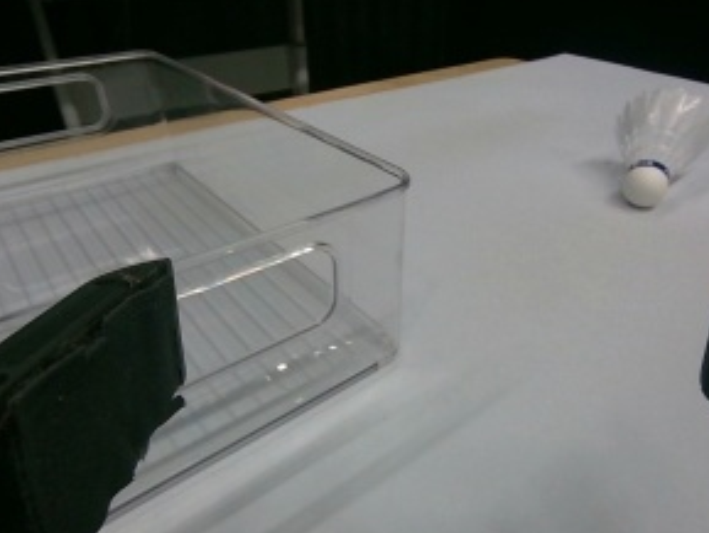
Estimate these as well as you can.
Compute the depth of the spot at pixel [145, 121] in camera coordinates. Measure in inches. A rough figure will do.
14
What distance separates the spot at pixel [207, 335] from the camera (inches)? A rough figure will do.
9
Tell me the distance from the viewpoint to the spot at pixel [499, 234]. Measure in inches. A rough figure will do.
12
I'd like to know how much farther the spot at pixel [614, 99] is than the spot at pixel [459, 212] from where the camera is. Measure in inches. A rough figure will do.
8
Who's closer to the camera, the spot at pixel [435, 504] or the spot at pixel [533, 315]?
spot at pixel [435, 504]
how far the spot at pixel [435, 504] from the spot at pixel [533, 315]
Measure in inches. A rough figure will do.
4
